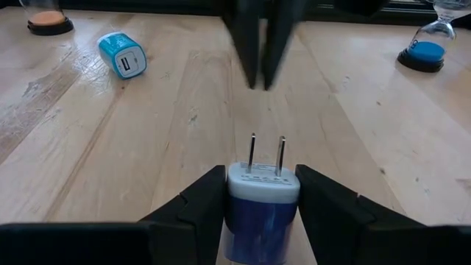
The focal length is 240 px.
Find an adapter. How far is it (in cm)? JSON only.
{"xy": [262, 184], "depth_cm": 9.1}
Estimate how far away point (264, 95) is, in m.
0.21
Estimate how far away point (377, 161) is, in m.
0.16
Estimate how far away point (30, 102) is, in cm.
18.8
